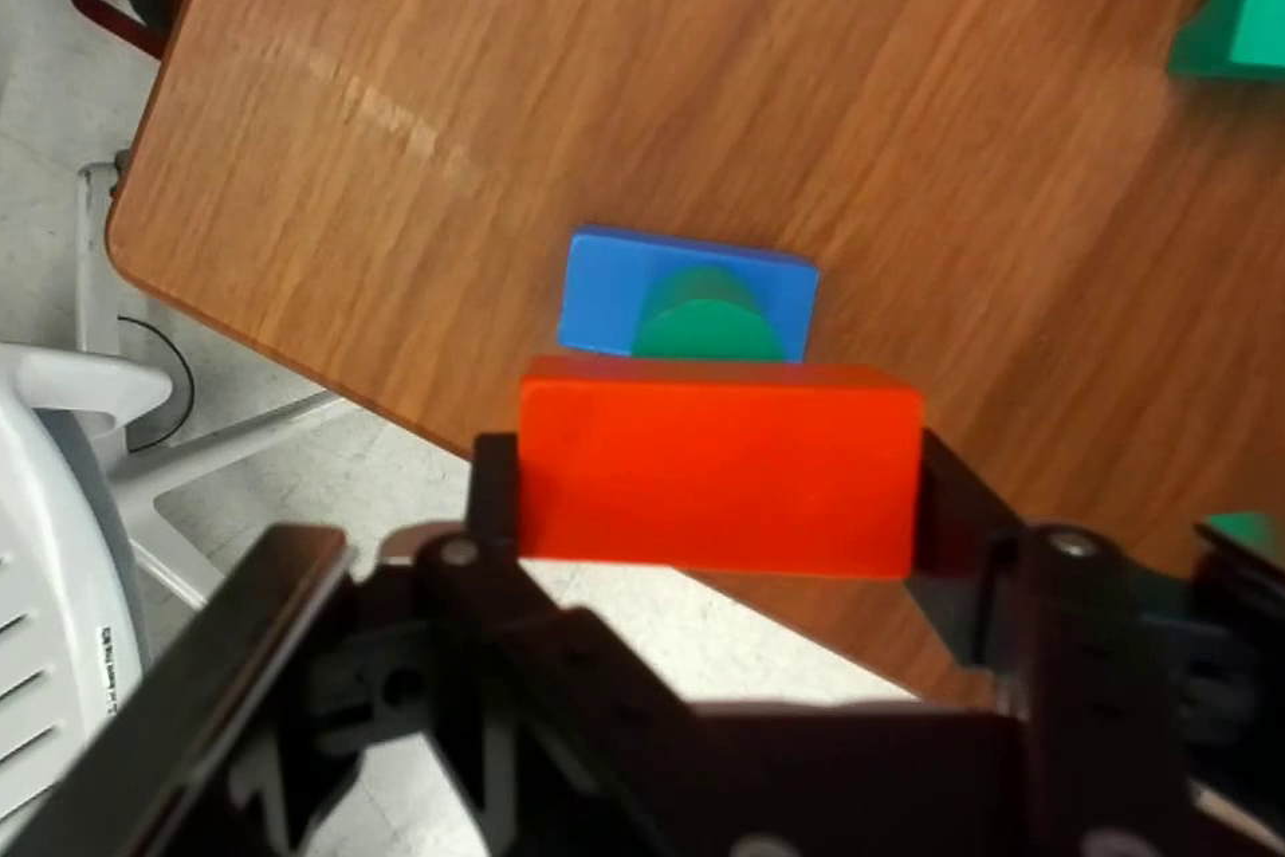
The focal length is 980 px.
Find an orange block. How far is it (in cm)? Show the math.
Position in the image: (727, 466)
Opposite edges: (519, 455), (917, 474)
Size in the image = √((917 − 519)² + (474 − 455)²) = 398 px
True size ≈ 5.9 cm
Distance from the camera = focal length × true size ÷ size in the image = 980 × 5.9 ÷ 398 = 14.5 cm
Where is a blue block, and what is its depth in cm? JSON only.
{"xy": [620, 258], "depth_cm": 23.1}
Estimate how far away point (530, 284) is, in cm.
26.6
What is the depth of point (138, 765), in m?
0.09
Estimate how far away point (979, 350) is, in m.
0.25
